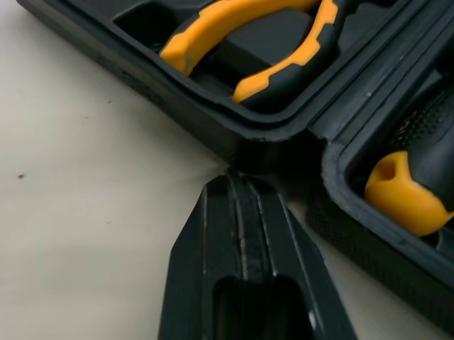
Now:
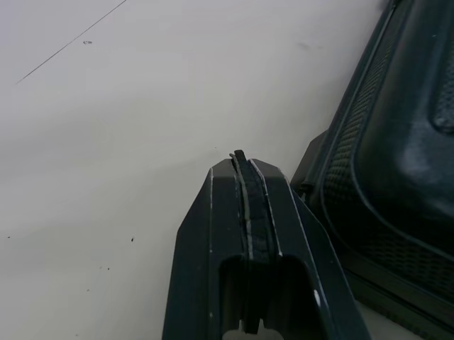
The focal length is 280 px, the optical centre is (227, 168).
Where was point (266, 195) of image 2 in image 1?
on the gripper
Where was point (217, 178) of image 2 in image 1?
on the gripper
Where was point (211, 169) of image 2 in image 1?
on the gripper
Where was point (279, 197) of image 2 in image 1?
on the gripper
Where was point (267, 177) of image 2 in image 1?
on the gripper
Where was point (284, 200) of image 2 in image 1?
on the gripper
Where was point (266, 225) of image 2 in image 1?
on the gripper
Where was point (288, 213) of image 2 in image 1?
on the gripper
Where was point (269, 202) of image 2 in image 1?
on the gripper
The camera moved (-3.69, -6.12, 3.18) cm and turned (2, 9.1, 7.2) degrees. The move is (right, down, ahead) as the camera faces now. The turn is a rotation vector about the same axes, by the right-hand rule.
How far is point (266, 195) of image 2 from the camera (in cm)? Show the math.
In image 1: it moves with the camera, so can't triangulate
Depth by eye ≈ 6.1 cm
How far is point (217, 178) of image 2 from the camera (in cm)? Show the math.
In image 1: it moves with the camera, so can't triangulate
Depth by eye ≈ 6.7 cm
